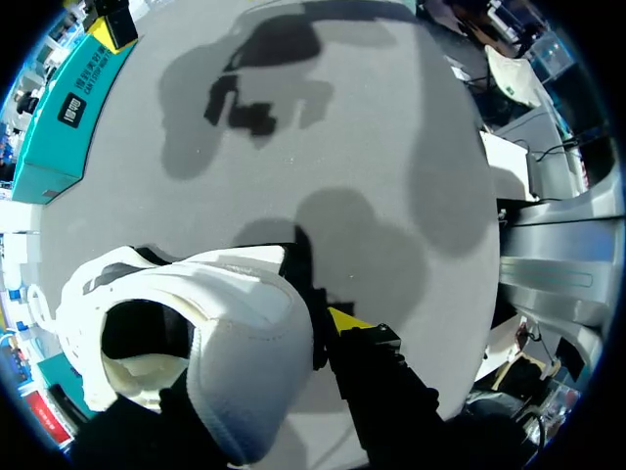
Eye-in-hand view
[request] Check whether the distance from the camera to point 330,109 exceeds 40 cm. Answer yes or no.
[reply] No
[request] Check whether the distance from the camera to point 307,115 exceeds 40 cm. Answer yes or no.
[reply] No
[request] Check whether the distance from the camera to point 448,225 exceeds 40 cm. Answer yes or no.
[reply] No
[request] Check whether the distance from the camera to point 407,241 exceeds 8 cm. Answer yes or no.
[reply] Yes
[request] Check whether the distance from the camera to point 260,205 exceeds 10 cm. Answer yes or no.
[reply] Yes
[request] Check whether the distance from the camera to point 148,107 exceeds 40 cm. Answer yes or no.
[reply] No
